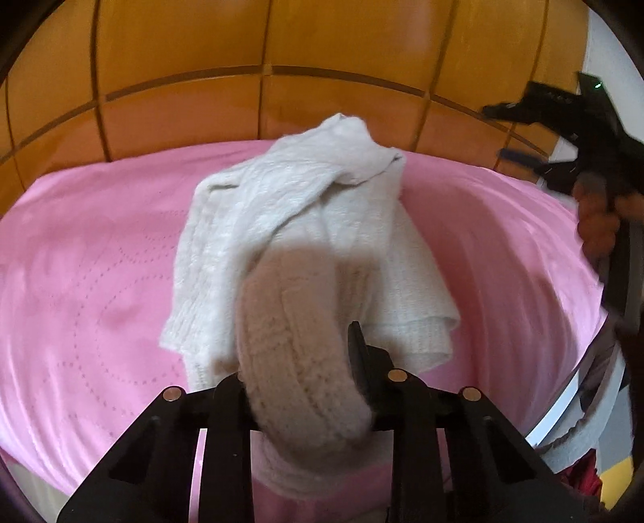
**Depth to pixel (292, 292), please.
Options: 0.8 inches | 2.5 inches | 1.4 inches | 4.4 inches**
4.4 inches

**Is it pixel (156, 351) or pixel (529, 294) that's farther from the camera?
Options: pixel (156, 351) | pixel (529, 294)**
pixel (529, 294)

**Where along the depth axis is pixel (467, 188), counting from the camera?
Options: 7.3 inches | 15.4 inches**
15.4 inches

**Is pixel (203, 419) nearer the camera than pixel (254, 96), or is it the reverse?
Options: pixel (203, 419) | pixel (254, 96)**
pixel (203, 419)

**Please tell me the depth of pixel (167, 215) as seen from the camera.
Options: 17.8 inches | 9.7 inches | 32.5 inches**
9.7 inches

